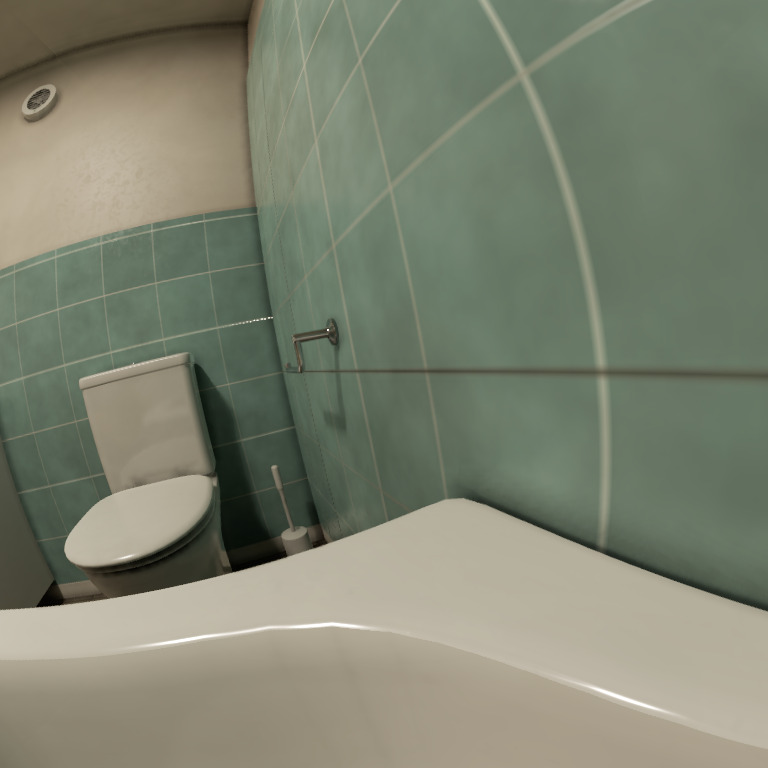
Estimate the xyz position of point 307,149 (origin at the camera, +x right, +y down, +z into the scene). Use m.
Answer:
(-0.139, -0.427, 0.544)

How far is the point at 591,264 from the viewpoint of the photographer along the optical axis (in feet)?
0.559

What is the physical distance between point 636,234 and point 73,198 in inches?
62.93

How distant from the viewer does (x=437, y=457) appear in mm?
379

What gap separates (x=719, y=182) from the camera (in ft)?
0.293

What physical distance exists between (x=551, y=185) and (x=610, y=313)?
0.085 metres

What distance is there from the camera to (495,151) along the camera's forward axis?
0.205m

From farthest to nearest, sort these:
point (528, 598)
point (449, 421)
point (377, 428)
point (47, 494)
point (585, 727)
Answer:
point (47, 494)
point (377, 428)
point (449, 421)
point (528, 598)
point (585, 727)

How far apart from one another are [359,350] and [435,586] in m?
0.367

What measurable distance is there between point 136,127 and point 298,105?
1.015 meters

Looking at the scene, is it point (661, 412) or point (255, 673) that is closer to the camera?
point (661, 412)

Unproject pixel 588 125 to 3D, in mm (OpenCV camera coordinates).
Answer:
(113, -143, 138)

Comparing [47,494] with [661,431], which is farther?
[47,494]

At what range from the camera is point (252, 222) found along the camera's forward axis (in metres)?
1.153

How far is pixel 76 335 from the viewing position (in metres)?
0.901

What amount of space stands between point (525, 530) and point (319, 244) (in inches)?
21.18

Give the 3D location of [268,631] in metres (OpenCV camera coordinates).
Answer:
(-0.075, 0.162, 0.186)

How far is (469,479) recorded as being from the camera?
0.332 metres

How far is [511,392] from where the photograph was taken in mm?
257

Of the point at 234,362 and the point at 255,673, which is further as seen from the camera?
the point at 234,362

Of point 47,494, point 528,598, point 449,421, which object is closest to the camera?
point 528,598

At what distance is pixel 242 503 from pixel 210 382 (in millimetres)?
448

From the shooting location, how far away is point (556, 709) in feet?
0.355
